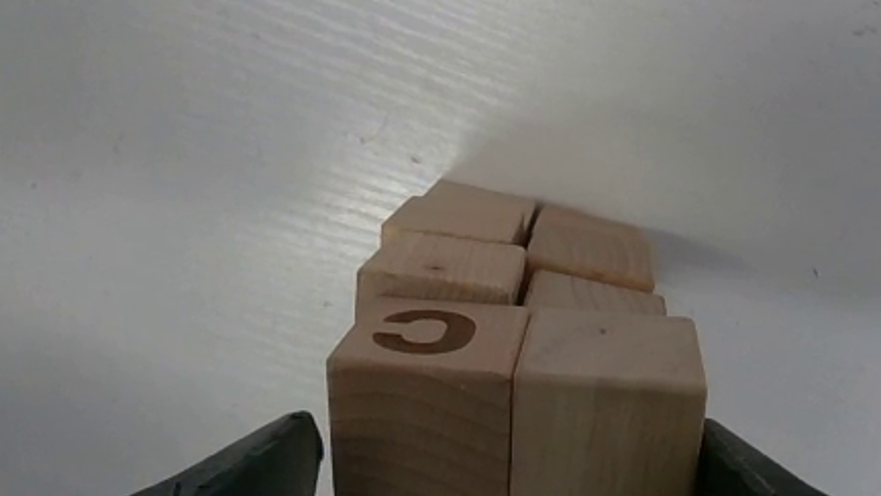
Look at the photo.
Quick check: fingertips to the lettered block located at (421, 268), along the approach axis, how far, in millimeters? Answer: 32mm
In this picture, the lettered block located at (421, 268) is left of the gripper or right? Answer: left
